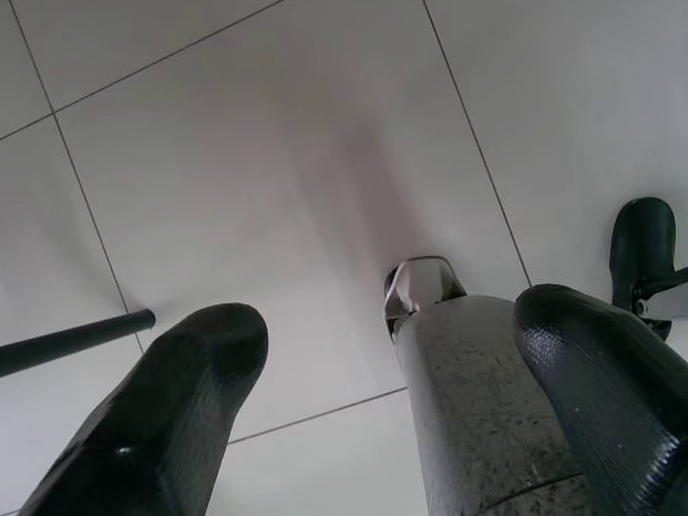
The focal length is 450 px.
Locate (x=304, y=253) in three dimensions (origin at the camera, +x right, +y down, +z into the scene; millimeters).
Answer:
(-55, -7, 630)

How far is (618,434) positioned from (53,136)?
31.86 inches

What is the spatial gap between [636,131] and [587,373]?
24.17 inches

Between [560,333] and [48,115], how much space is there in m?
0.802

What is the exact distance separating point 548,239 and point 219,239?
1.479 ft

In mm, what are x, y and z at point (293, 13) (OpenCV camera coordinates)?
(-68, -329, 607)

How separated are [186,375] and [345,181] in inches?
21.77

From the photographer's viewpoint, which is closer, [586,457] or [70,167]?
[586,457]

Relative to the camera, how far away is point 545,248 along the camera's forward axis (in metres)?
0.588

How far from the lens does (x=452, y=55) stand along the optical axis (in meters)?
0.581

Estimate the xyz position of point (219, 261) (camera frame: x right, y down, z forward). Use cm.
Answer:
(-17.8, 0.6, 65.5)

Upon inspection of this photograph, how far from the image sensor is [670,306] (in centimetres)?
52.3

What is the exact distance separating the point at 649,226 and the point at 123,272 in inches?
28.24

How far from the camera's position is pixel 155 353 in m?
0.072

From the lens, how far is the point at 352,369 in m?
0.638

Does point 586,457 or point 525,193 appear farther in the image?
point 525,193

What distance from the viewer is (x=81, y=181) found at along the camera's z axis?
684 millimetres

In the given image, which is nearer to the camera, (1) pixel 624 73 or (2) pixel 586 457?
(2) pixel 586 457

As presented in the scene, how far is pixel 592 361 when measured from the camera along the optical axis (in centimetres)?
7.3

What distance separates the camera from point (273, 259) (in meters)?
0.640

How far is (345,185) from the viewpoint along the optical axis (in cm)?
61.0
